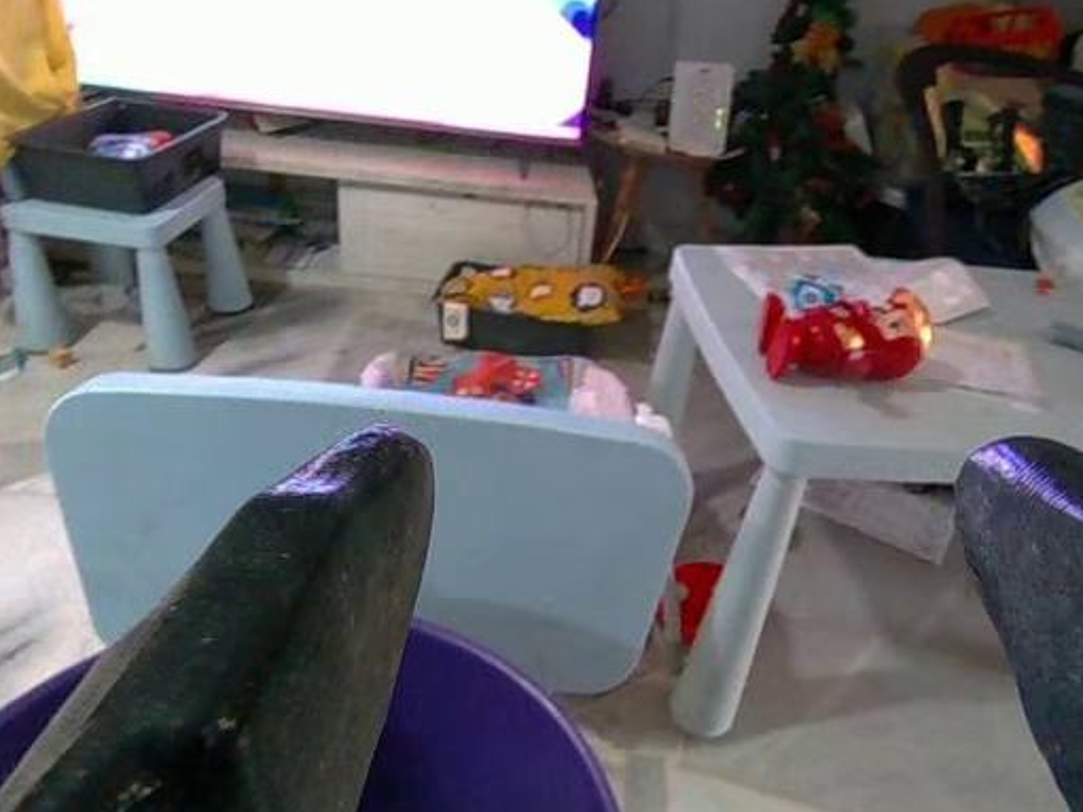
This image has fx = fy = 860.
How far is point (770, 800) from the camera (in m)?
1.03
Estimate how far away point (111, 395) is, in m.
0.48
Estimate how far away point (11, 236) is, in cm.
147.7
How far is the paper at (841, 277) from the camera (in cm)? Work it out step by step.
Real size ≈ 35.9 cm
Edge pixels: (730, 264), (986, 296)
Size in pixels = √((986 − 730)² + (296 − 264)²) = 258 px
Depth = focal length × real size / size in pixels = 860 × 35.9 / 258 = 119.7 cm
